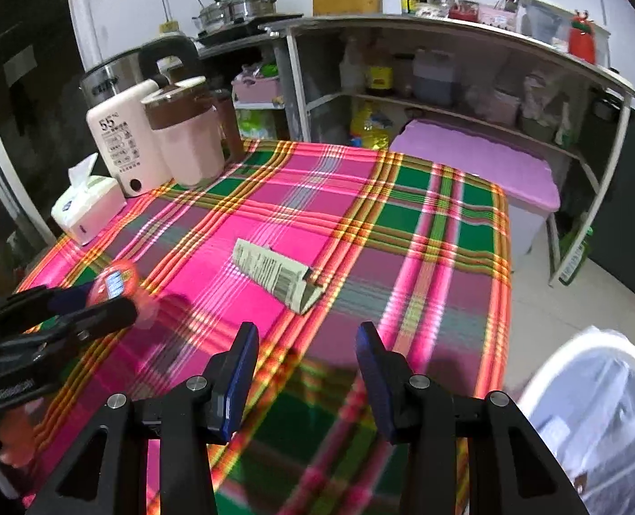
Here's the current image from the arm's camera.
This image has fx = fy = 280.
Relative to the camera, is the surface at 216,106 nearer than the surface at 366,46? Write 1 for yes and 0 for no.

1

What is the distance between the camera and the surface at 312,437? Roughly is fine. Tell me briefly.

About 131 millimeters.

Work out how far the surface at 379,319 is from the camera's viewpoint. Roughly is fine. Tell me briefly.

I'd say 179 millimeters.

